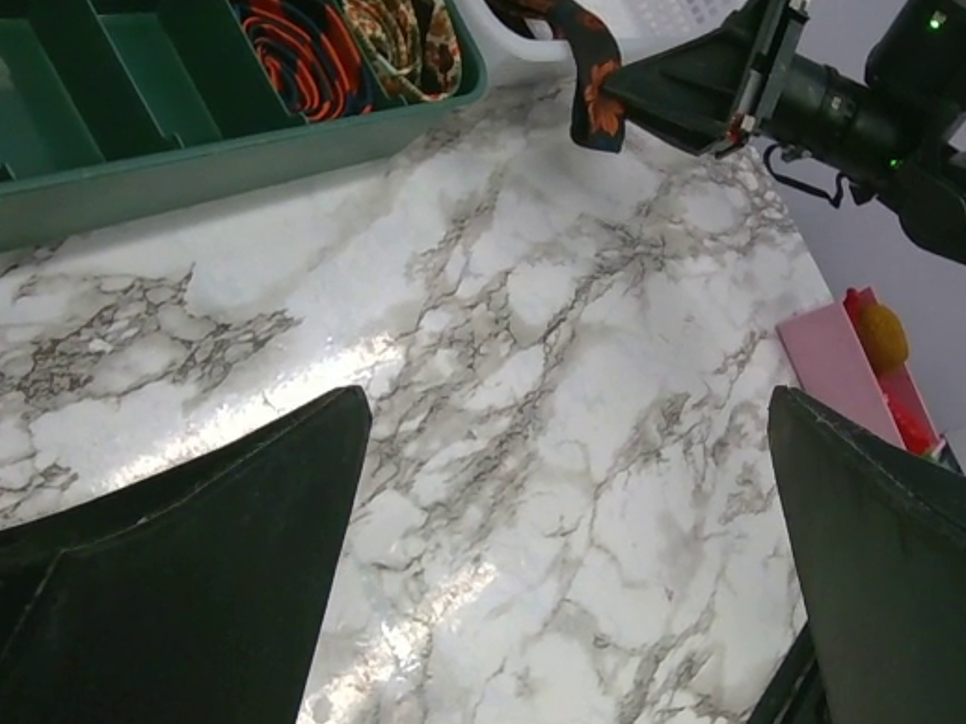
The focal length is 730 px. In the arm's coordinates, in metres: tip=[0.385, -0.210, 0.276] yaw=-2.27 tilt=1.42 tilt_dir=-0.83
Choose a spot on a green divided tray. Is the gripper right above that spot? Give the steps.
Green divided tray: at (138, 107)
Spot straight below the gripper: (204, 562)
Offset right in the picture ≈ -0.085 m
Offset up in the picture ≈ 0.165 m
Picture right, in the arm's axes = (cos(yaw), sin(yaw)) = (cos(-2.27), sin(-2.27)) = (-0.644, -0.765)
Picture up, in the arm's axes = (-sin(yaw), cos(yaw)) = (0.765, -0.644)
Move = offset right × picture right + offset up × picture up = -0.085 × (-0.644, -0.765) + 0.165 × (0.765, -0.644) = (0.181, -0.041) m
Goal = tip + move = (0.385, -0.210) + (0.181, -0.041) = (0.566, -0.251) m
Length of the move = √(0.181² + (-0.041)²) = 0.186 m
Lined up (within 0.02 m)? 0.186 ≥ 0.02, so no
